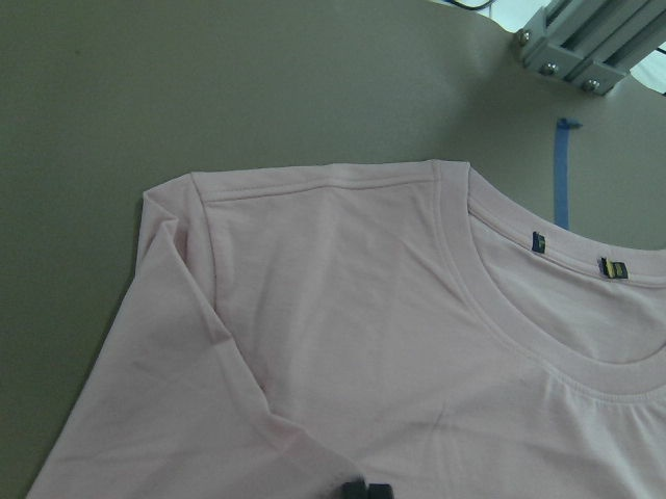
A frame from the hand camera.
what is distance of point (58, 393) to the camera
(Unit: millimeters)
It's 187 mm away.
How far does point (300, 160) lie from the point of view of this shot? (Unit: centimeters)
Maybe 25.2 cm.
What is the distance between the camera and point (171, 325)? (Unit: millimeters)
Around 207 mm.
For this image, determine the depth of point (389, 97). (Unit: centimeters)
About 28.3 cm from the camera.
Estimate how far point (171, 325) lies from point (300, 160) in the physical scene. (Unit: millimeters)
Close to 105 mm.
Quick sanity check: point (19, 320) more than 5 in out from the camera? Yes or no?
Yes
